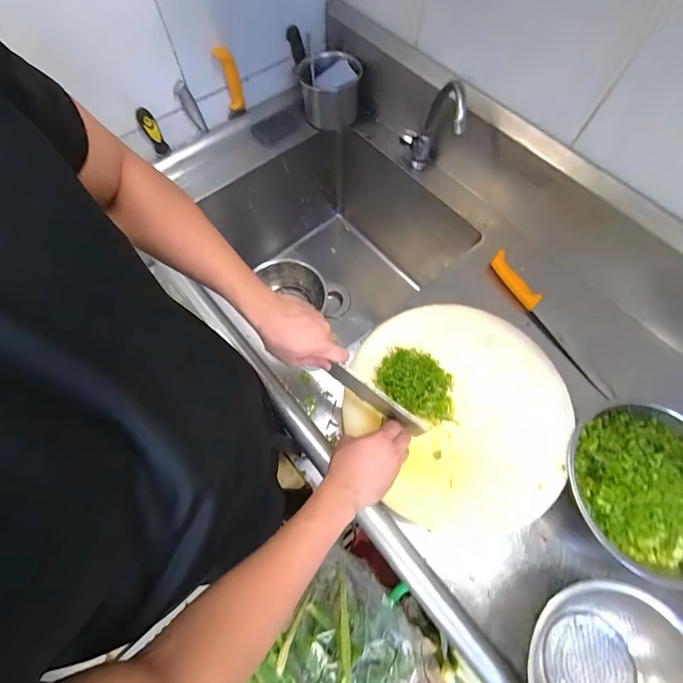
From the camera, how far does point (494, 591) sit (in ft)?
1.752

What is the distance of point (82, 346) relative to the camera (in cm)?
20.0

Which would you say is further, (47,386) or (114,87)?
(114,87)

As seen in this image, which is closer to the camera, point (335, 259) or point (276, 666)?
point (276, 666)

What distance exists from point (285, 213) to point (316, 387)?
2.214ft

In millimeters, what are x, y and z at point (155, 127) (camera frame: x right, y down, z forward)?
(-395, -455, 743)

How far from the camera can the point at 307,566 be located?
36.2 centimetres

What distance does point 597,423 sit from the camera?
1.883 ft

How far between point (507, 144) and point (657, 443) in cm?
59.2

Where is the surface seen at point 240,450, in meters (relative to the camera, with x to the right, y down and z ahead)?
(-0.107, 0.114, 0.368)

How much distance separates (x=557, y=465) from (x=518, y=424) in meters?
0.075

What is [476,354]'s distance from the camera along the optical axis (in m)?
0.603

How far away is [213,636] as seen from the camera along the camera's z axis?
0.302m

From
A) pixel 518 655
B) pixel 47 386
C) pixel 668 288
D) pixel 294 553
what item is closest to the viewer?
pixel 47 386

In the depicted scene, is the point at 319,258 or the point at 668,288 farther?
the point at 319,258

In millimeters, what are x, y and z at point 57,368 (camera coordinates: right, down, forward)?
(-155, 15, 192)

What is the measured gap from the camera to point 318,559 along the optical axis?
0.371 m

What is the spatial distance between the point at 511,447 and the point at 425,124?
0.721 m

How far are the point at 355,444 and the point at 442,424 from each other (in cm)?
17.6

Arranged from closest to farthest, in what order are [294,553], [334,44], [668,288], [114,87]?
[294,553], [668,288], [114,87], [334,44]

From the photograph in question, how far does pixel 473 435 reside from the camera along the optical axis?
555 mm

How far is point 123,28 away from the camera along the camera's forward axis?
2.175 feet

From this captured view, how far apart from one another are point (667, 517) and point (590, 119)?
670 mm
